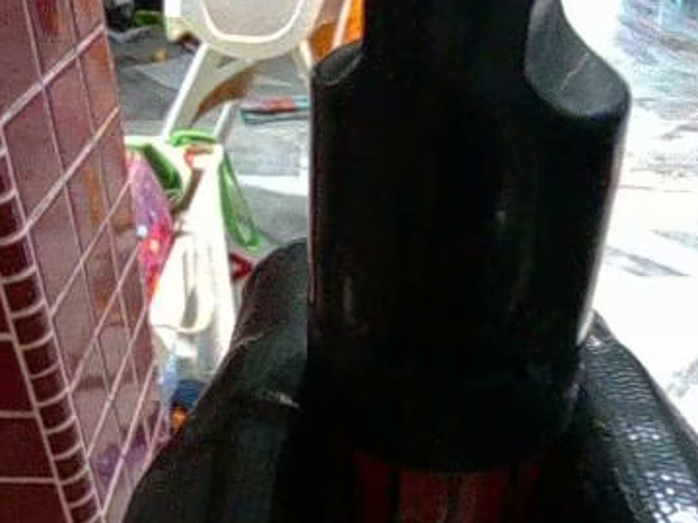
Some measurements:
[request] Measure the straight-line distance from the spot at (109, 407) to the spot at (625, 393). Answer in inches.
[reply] 18.0 inches.
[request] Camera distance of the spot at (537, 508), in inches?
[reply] 2.7 inches.
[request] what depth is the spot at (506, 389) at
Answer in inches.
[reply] 2.3 inches.
